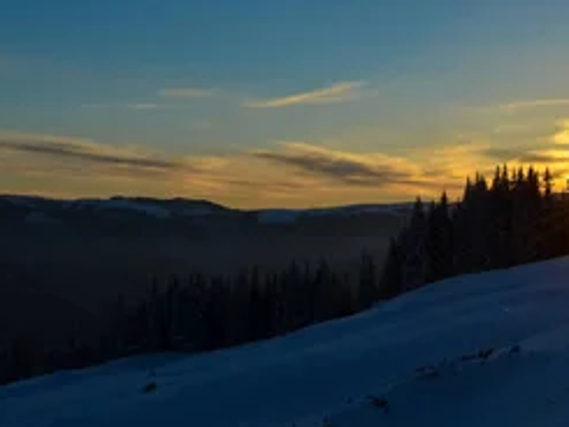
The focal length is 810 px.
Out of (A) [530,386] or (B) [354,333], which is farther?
(B) [354,333]

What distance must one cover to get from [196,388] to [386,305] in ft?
68.9

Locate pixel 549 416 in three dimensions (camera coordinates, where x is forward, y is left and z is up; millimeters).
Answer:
(12665, -4023, -3057)

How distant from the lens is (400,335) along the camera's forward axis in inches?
1110

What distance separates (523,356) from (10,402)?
2689 centimetres

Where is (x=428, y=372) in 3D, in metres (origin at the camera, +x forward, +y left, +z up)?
(16.06, -2.79, -3.05)

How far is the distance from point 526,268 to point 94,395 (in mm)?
23859

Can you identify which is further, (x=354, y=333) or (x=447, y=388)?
(x=354, y=333)

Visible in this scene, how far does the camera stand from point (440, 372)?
1586 cm

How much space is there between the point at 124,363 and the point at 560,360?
5207cm

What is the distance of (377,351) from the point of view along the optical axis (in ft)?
84.1

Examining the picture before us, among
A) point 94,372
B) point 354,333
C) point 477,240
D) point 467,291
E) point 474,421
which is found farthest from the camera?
point 477,240

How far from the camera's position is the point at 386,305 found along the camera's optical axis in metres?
44.5

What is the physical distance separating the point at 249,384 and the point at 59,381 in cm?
2658

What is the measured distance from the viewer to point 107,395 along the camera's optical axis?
2936cm

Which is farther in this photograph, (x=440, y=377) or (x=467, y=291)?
(x=467, y=291)

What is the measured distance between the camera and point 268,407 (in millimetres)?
21735

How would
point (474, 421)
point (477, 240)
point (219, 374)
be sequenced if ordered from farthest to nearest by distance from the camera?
point (477, 240) → point (219, 374) → point (474, 421)

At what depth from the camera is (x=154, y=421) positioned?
74.9 ft

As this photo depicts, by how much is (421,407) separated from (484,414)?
1.25 m

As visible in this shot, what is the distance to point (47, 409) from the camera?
2989 centimetres

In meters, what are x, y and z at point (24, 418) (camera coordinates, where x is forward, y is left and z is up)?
(28.96, 9.03, -7.06)

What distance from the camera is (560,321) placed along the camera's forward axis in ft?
79.5
